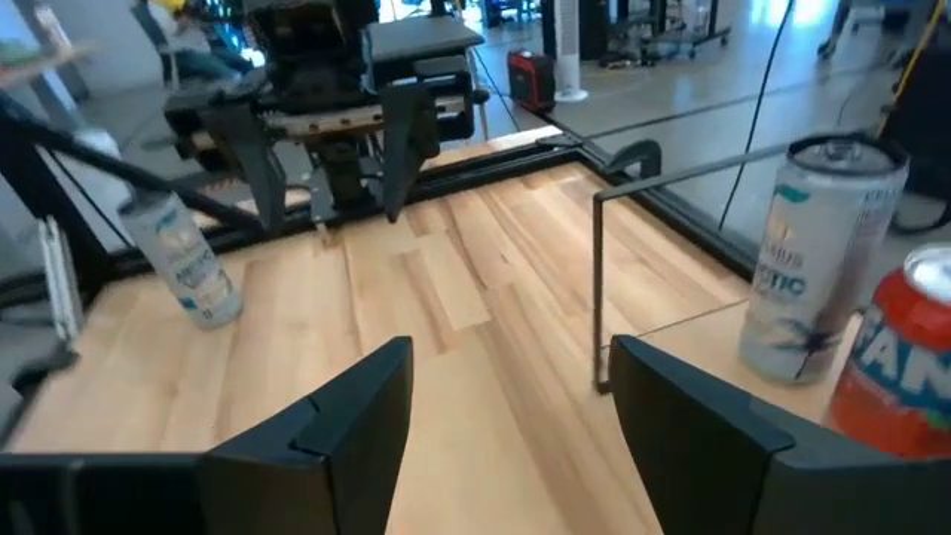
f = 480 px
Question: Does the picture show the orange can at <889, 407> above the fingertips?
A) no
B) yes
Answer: A)

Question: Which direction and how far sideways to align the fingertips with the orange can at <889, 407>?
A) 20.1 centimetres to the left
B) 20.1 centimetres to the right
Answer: B)

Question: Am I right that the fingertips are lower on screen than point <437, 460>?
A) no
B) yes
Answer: A)

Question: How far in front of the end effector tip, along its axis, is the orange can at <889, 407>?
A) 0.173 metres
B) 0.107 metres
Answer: B)

